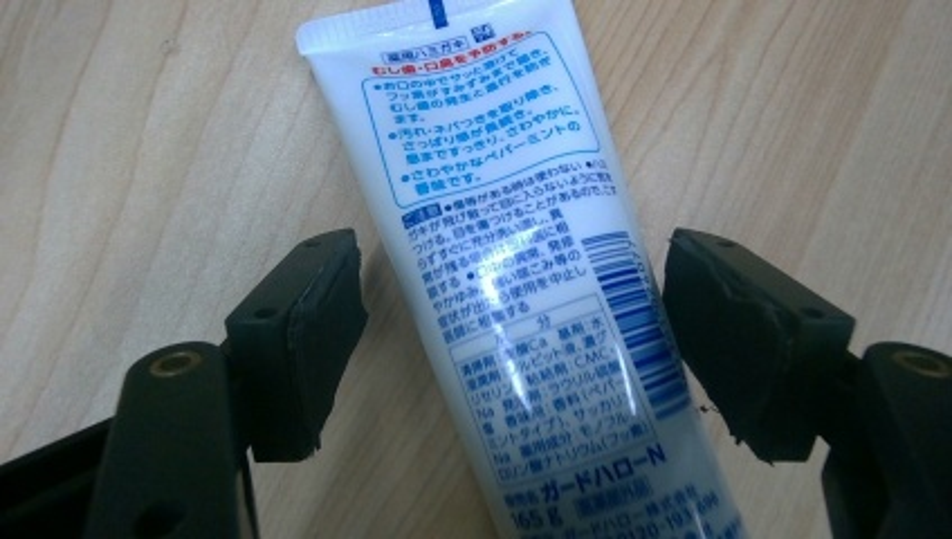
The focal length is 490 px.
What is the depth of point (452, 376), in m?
0.084
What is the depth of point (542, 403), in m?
0.077
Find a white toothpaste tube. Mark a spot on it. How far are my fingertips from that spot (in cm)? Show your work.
Where the fingertips would meet: at (520, 297), depth ≈ 11.2 cm
White toothpaste tube: at (456, 79), depth ≈ 10.1 cm
Ahead = object depth - fingertip depth = 10.1 - 11.2 = -1.1 cm
Right of the fingertips ≈ -1.4 cm
Down from the fingertips ≈ -4.6 cm
Straight-line distance = √(ahead² + right² + down²) = √((-1.1)² + (-1.4)² + (-4.6)²) = 4.9 cm
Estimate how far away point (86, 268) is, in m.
0.103
